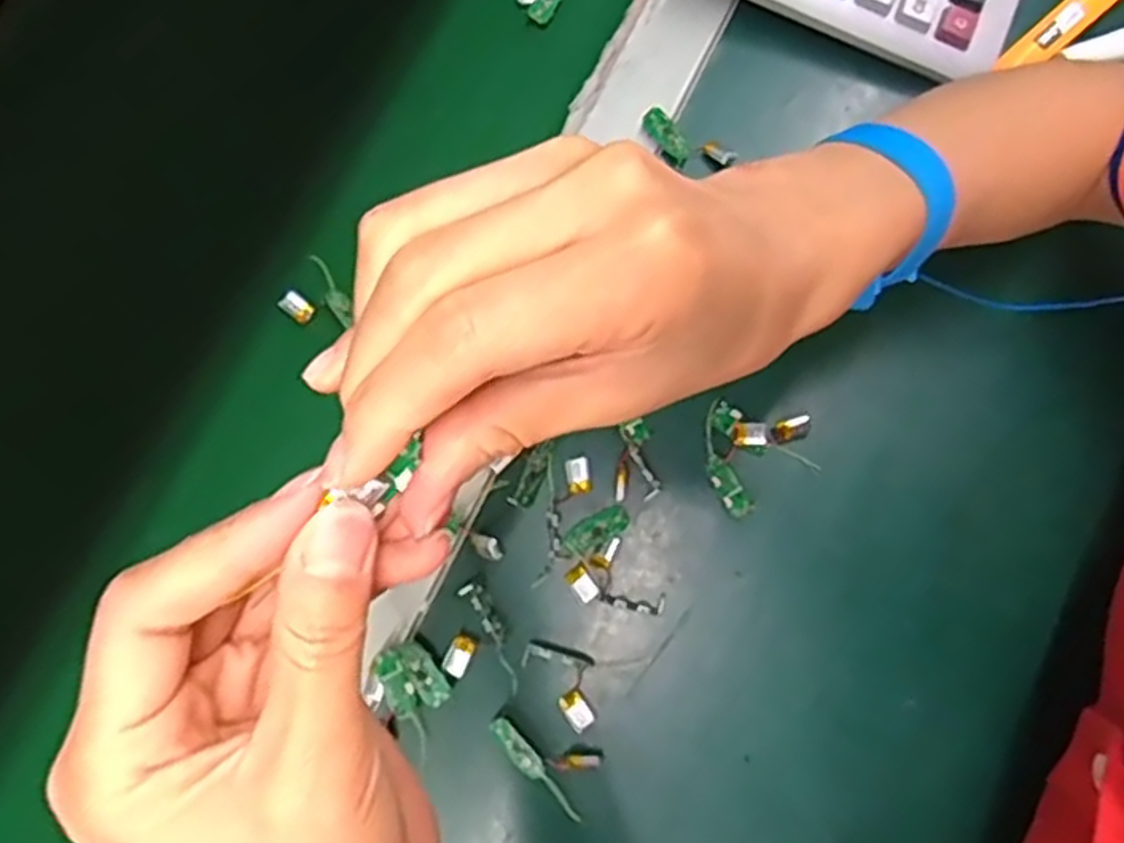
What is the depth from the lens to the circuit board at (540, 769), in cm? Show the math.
Edge pixels: (492, 721), (580, 820)
Physical size across the view ≈ 5.6 cm
Size in pixels = √((580 - 492)² + (820 - 721)²) = 132 px
Focal length ≈ 920 px
Distance from the camera = focal length · physical size / size in pixels = 920 · 5.6 / 132 = 39.0 cm
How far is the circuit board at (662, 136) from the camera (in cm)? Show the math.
Edge pixels: (646, 112), (684, 165)
Physical size across the view ≈ 3.2 cm
Size in pixels = √((684 - 646)² + (165 - 112)²) = 65 px
Distance from the camera = focal length · physical size / size in pixels = 920 · 3.2 / 65 = 45.3 cm
